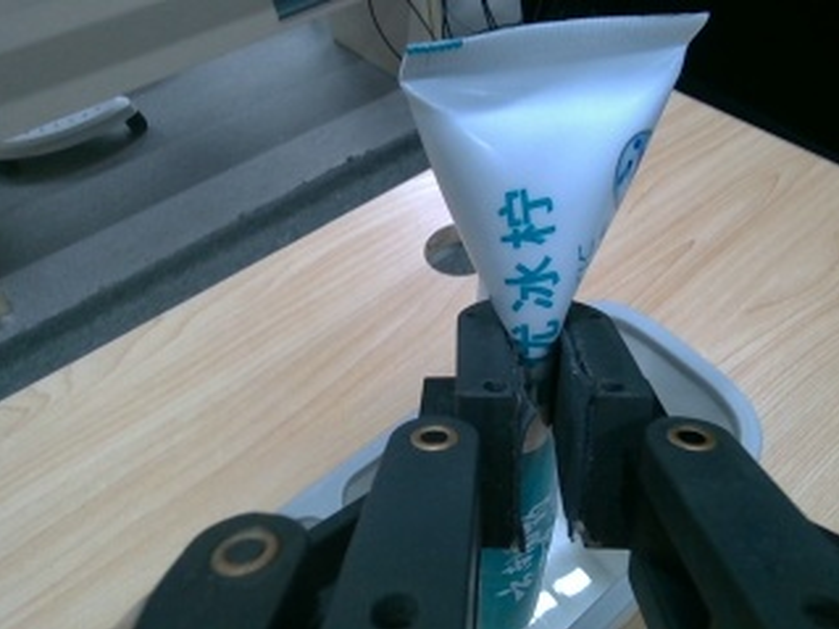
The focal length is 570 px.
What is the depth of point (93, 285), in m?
1.23
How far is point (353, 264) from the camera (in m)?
0.37
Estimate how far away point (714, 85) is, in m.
1.35
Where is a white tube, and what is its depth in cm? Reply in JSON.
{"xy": [537, 98], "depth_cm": 7.6}
